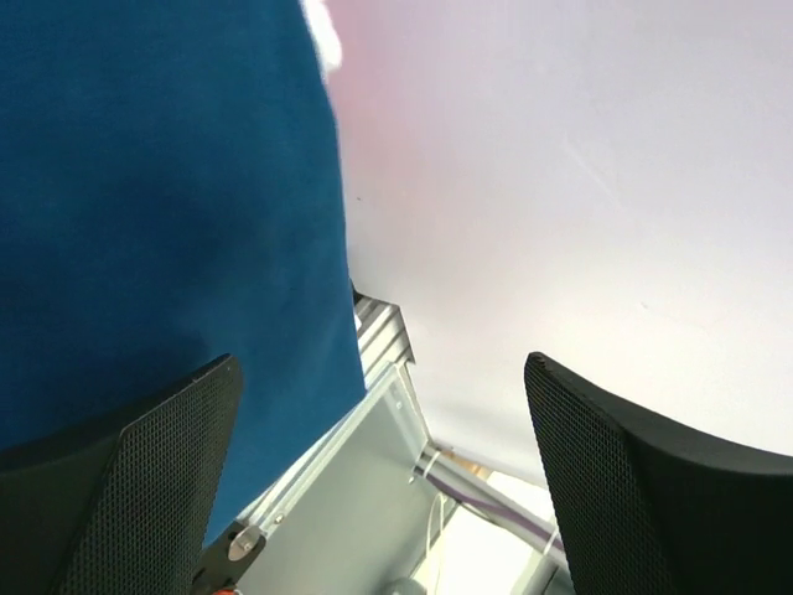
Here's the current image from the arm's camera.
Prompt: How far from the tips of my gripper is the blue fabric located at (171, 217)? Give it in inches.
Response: 2.8 inches

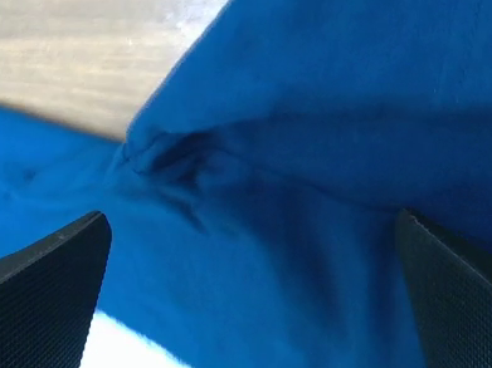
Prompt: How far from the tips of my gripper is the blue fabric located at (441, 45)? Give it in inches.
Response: 2.9 inches

